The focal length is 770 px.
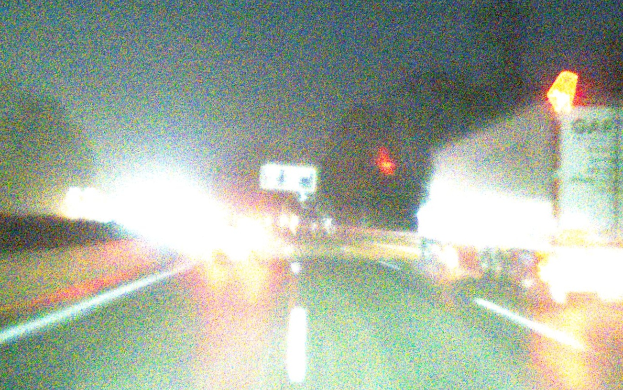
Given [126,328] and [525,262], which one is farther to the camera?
[525,262]

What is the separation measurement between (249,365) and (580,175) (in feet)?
26.7

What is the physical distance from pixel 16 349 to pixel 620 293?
33.9 feet

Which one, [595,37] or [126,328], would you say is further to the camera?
[595,37]

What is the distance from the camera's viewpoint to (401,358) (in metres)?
8.88

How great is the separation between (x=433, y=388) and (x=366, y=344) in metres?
2.64

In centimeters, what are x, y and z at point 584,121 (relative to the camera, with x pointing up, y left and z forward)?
(128, -497, 1393)

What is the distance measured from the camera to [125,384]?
24.5ft

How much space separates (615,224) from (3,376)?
418 inches

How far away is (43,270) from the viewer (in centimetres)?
1595

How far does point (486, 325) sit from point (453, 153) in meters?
13.3

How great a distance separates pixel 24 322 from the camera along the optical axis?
11.6 m

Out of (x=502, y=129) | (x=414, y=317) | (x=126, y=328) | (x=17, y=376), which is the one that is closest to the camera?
(x=17, y=376)

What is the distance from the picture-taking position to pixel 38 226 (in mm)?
20382

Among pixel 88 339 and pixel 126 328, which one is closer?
pixel 88 339

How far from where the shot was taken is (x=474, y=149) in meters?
21.9

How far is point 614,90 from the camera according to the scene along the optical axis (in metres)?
14.0

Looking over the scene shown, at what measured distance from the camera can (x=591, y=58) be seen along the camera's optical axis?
45.6 feet

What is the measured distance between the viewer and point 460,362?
855cm

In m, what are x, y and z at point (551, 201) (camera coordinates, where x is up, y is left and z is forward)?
(-0.12, -4.79, 15.25)

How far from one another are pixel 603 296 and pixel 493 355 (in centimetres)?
578

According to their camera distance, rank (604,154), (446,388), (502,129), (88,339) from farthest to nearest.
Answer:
(502,129) → (604,154) → (88,339) → (446,388)

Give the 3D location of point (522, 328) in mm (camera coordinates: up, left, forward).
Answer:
(-1955, -3242, 11696)
